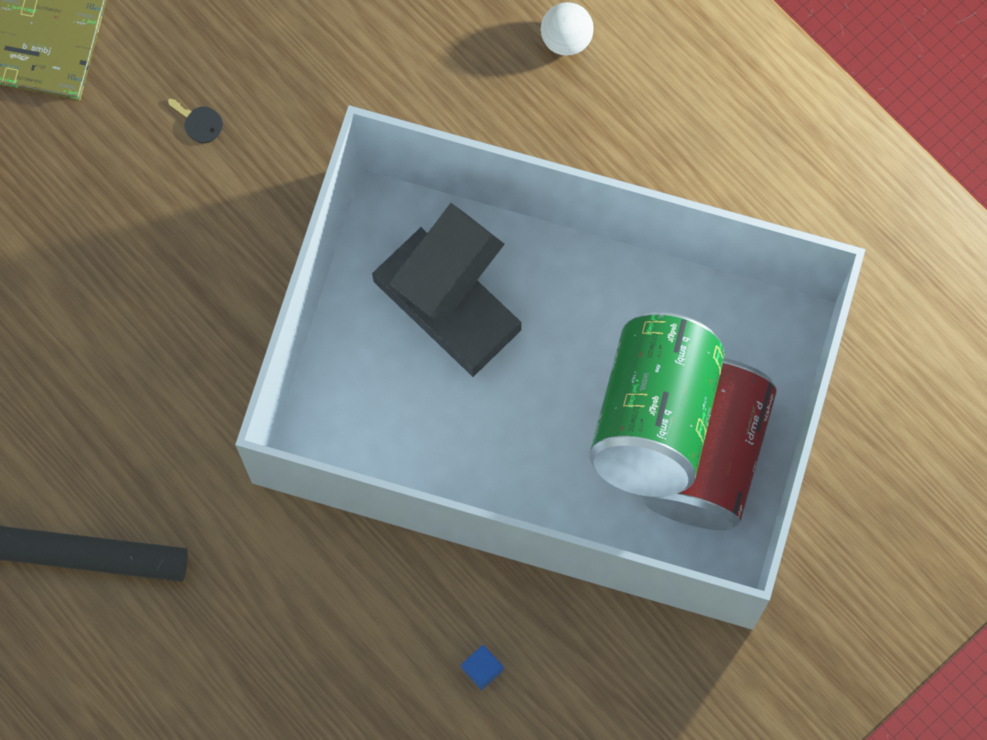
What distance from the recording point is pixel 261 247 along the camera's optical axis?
6.264ft

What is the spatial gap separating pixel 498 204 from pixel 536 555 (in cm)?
27.7

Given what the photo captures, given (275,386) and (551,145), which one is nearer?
(275,386)

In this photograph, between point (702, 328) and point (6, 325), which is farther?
point (6, 325)

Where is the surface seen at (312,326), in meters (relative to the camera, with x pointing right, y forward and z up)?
(-0.134, 1.890, 0.032)

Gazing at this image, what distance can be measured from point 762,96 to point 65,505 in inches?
23.99

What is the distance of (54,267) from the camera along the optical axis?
6.253ft

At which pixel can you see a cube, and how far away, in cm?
[482,668], 180.3 cm

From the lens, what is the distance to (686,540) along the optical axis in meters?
1.85

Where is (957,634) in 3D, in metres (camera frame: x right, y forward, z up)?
(0.335, 1.830, -0.191)

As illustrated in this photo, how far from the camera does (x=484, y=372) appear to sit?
1880mm

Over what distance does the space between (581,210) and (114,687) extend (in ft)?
1.59

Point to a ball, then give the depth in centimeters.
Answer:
(567,29), 191.4 centimeters

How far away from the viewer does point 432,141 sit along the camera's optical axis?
1.82 metres

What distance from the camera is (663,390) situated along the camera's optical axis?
172.3 centimetres

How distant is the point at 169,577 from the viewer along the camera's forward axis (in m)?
1.82

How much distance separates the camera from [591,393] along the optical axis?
1.88 meters

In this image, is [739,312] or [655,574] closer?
[655,574]

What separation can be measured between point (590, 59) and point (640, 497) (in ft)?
1.14
